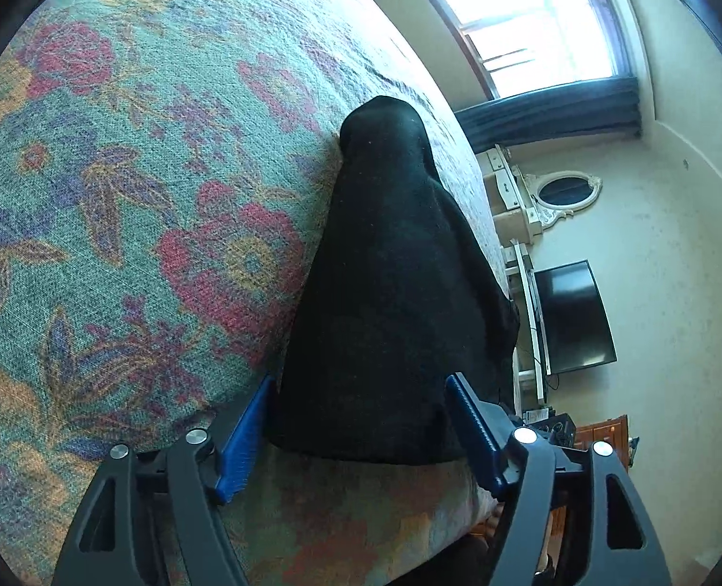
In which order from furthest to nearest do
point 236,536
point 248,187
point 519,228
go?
point 519,228, point 248,187, point 236,536

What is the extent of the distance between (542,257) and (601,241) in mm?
672

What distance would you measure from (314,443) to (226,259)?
8.8 centimetres

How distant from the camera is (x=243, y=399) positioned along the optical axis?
96mm

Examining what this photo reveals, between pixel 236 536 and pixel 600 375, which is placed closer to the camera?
pixel 236 536

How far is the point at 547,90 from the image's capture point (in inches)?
86.48

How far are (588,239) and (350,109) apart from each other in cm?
292.3

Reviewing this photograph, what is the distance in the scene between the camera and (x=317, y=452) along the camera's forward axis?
0.104 meters

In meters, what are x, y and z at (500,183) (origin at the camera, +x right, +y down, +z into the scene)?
(1.412, -1.128, 2.598)

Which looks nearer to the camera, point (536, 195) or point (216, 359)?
point (216, 359)

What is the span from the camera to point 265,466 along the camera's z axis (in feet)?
0.360

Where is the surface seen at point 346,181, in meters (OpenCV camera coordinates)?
(-0.009, -0.069, 0.173)

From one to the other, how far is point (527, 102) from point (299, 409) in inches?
146.50

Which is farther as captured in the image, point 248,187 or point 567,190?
point 567,190

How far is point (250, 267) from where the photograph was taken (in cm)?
13.2

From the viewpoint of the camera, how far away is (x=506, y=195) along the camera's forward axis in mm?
2452

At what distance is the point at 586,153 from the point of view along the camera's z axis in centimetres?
256.9

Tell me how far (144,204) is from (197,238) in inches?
1.15

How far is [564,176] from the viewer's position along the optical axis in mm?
2648

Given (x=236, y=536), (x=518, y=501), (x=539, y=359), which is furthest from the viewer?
(x=539, y=359)

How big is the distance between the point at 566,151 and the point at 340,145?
4077 millimetres

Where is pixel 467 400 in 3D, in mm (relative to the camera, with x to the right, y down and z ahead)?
(42, 43, 105)

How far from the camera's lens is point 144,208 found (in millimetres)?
90
